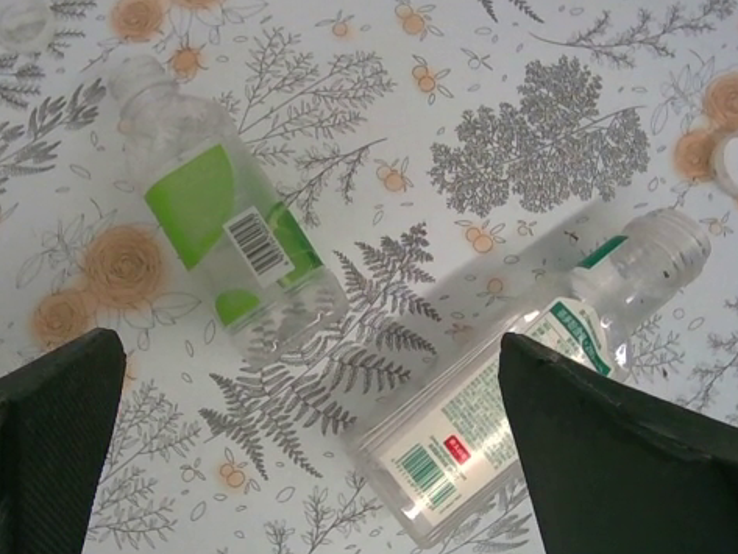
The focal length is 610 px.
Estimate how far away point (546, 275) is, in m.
0.34
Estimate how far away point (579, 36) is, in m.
0.36
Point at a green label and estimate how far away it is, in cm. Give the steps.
Location: (560, 311)
Endpoints: (556, 303), (609, 372)
Size in the image = √((609 − 556)² + (372 − 303)²) = 87 px
Real size ≈ 4.0 cm
Depth = focal length × real size / size in the image = 610 × 4.0 / 87 = 28.0 cm
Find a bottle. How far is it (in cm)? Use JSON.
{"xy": [439, 453], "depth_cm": 26.1}
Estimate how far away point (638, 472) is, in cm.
8.2
